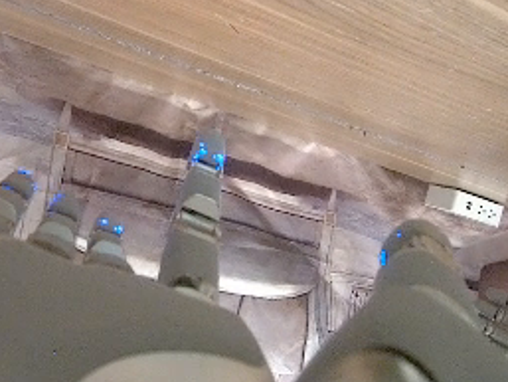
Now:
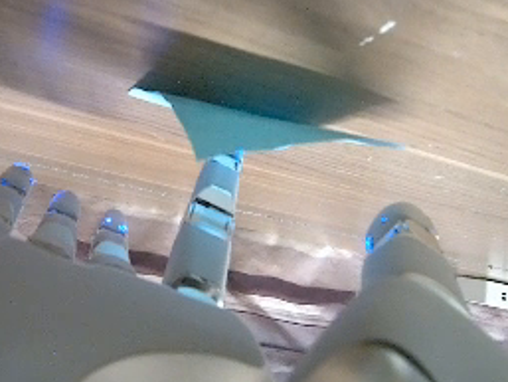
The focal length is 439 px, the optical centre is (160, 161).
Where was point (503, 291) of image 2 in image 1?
[468, 201]
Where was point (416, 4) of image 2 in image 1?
out of view
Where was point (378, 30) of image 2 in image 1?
out of view
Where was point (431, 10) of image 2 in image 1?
out of view
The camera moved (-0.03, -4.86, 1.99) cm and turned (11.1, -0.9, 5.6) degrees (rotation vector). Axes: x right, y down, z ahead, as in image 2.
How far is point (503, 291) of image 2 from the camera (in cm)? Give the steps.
Match in image 1: (468, 201)
Lens distortion: small, but non-square pixels can throw off triangulation
Depth by eye ≈ 88.1 cm
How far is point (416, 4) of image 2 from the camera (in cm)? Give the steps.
Match in image 1: out of view, so can't triangulate
Depth by eye ≈ 9.2 cm
